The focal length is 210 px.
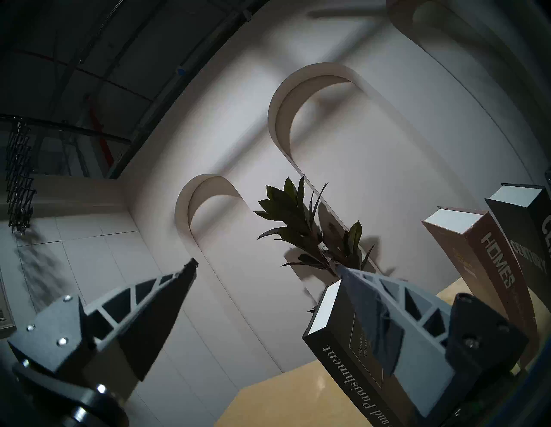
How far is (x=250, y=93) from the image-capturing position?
66.62 inches

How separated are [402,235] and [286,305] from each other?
1114mm

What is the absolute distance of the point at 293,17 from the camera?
1.532 metres

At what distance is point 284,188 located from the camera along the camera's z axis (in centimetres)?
129.6

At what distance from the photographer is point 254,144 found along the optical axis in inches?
66.56

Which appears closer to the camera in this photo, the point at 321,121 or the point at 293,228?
the point at 293,228

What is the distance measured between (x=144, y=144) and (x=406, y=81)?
8.239 ft

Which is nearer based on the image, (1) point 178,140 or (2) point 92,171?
(1) point 178,140

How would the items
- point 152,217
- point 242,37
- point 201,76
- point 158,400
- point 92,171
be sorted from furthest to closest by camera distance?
point 92,171 → point 152,217 → point 201,76 → point 242,37 → point 158,400

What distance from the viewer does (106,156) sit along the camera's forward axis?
2.977 m

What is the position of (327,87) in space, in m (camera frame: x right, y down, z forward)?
(0.471, -1.033, 1.643)

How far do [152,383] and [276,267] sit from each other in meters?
1.335

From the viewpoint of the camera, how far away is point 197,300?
1940mm

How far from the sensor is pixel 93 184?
2.013m

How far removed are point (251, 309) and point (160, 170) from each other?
5.467 feet

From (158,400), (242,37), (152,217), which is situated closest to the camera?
(158,400)

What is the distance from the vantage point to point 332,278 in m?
1.484

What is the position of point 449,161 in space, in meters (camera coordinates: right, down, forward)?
(1.155, -0.323, 1.183)

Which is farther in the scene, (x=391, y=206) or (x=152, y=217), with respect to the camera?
(x=152, y=217)

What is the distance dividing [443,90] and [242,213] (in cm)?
183.1

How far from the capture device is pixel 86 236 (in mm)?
1642

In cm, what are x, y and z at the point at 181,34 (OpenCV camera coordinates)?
(-138.2, -276.8, 280.0)

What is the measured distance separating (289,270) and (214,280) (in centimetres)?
76.7
